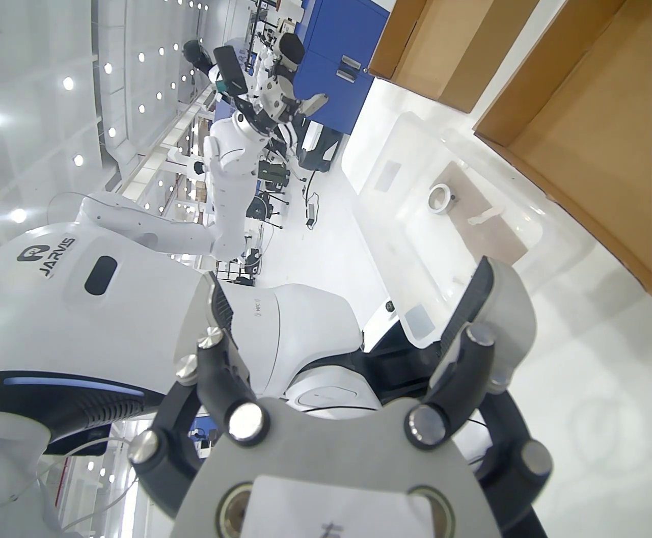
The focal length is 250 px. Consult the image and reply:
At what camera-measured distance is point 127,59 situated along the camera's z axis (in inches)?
144.50

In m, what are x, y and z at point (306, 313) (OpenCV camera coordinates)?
(-0.056, 0.113, 0.500)

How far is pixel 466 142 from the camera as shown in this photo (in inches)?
14.89

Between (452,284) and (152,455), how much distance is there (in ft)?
1.254

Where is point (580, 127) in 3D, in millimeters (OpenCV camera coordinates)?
(259, -140, 245)

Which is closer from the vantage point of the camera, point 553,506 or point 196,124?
point 553,506

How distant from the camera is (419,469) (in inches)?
2.02

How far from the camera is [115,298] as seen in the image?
0.301m

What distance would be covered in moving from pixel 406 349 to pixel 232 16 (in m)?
7.642

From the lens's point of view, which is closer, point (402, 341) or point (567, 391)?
point (567, 391)

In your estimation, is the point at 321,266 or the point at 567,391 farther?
the point at 321,266

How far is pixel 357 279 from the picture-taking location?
5.885 ft

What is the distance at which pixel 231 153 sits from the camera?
487 millimetres

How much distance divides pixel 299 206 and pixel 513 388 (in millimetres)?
3123

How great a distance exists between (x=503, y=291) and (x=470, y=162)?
14.09 inches

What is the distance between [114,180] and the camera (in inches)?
164.73

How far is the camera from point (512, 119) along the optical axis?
286 millimetres

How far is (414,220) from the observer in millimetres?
455

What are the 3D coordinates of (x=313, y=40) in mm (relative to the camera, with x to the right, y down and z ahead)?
(-115, -1090, 1172)

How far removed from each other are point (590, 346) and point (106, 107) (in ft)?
18.991

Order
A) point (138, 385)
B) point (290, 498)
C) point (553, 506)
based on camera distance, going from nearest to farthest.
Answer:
1. point (290, 498)
2. point (553, 506)
3. point (138, 385)

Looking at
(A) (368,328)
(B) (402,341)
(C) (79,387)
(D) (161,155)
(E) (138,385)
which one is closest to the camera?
(C) (79,387)

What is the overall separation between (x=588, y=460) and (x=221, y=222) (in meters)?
0.733
